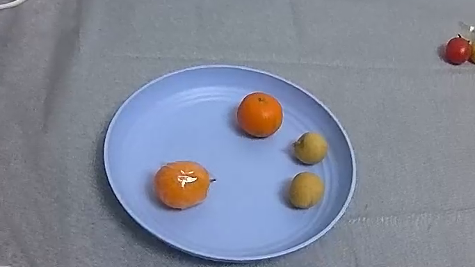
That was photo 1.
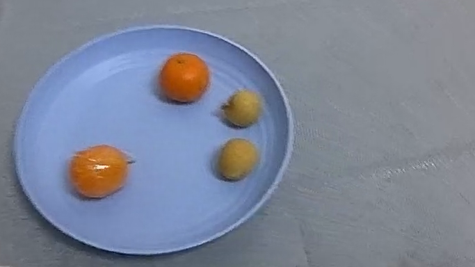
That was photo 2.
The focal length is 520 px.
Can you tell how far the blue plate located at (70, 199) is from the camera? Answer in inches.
13.8 in
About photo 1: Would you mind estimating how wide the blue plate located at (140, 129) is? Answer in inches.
7.9 in
